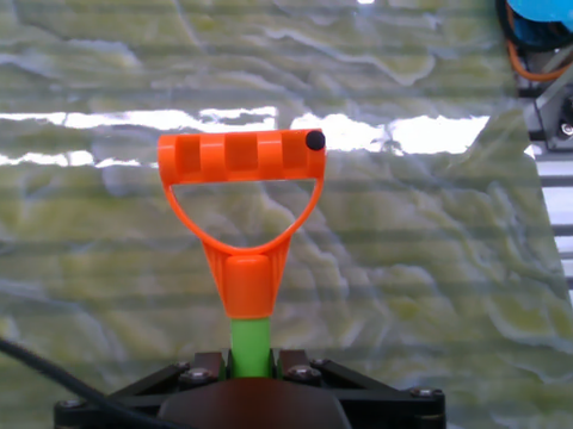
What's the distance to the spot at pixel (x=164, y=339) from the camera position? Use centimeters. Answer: Estimated at 34.3cm.
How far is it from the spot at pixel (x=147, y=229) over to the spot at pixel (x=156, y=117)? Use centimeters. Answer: Around 8.9cm, point to point.
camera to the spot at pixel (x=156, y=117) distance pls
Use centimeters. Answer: The depth is 39.8cm.
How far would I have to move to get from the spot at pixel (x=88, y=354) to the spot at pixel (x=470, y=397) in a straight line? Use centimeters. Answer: Roughly 24.5cm in a straight line.
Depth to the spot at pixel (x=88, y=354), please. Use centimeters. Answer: Depth: 33.3cm.
